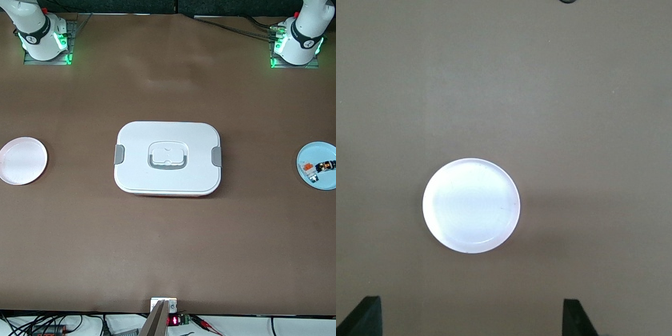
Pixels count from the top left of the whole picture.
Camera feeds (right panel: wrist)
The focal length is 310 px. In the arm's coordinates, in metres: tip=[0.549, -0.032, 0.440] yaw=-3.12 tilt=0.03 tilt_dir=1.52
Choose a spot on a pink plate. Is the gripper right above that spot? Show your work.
Pink plate: pixel (471, 205)
Going straight down, the gripper lands at: (487, 191)
Gap right in the picture ≈ -0.033 m
Gap up in the picture ≈ -0.026 m
Picture right, in the arm's axes = (cos(yaw), sin(yaw)) = (cos(-3.12), sin(-3.12)) = (-1.000, -0.022)
Picture up, in the arm's axes = (-sin(yaw), cos(yaw)) = (0.022, -1.000)
Move = gap right · picture right + gap up · picture up = -0.033 · (-1.000, -0.022) + (-0.026) · (0.022, -1.000) = (0.032, 0.027) m
Target = tip + move = (0.549, -0.032) + (0.032, 0.027) = (0.581, -0.005) m
Length of the move = √(0.032² + 0.027²) = 0.042 m
Lined up (within 0.02 m)? 0.042 ≥ 0.02, so no
